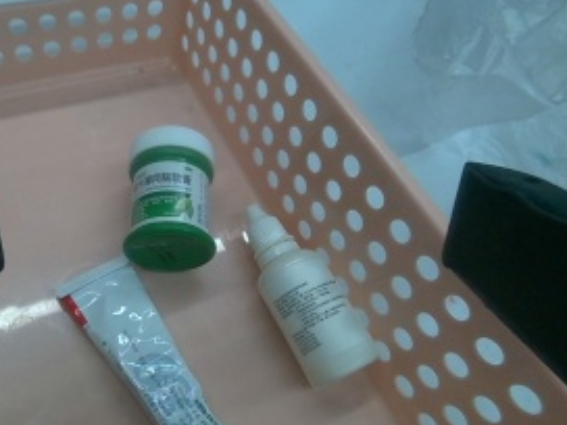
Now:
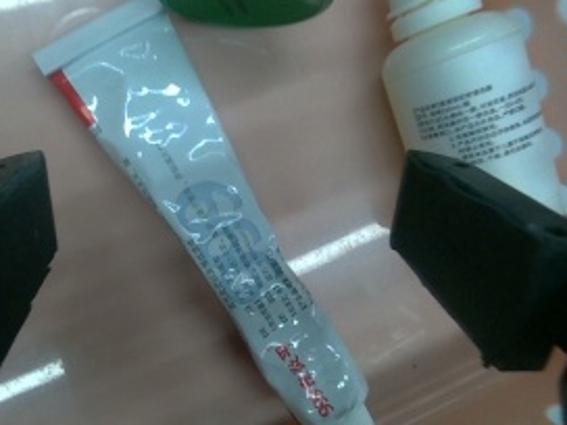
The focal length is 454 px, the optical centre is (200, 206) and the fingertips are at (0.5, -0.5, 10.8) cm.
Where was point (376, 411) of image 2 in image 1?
out of view
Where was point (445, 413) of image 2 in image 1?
out of view
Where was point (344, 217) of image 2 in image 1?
[253, 389]
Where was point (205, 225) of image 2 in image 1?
[153, 380]
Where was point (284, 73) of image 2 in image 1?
[203, 295]
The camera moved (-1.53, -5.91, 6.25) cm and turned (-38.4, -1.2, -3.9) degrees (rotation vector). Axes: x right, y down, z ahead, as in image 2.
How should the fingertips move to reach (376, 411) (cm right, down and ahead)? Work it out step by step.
In image 1: out of view, so can't triangulate
Depth by eye ≈ 13.5 cm
Right of the camera = (x − centre x) × depth / focal length = (376 − 200) × 13.5 / 454 = 5.2 cm
Down from the camera = (y − centre y) × depth / focal length = (411 − 206) × 13.5 / 454 = 6.1 cm
Offset = (right, down, depth) − fingertips = (5.2, 6.1, 13.5) − (0.5, -0.5, 10.8) = (4.7, 6.6, 2.7) cm
Between the fingers? no
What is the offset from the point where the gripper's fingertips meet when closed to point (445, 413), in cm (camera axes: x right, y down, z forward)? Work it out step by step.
In image 1: out of view, so can't triangulate
Depth by eye ≈ 13.4 cm
Right of the camera = (x − centre x) × depth / focal length = (445 − 200) × 13.4 / 454 = 7.2 cm
Down from the camera = (y − centre y) × depth / focal length = (413 − 206) × 13.4 / 454 = 6.1 cm
Offset = (right, down, depth) − fingertips = (7.2, 6.1, 13.4) − (0.5, -0.5, 10.8) = (6.7, 6.6, 2.6) cm
Between the fingers? no
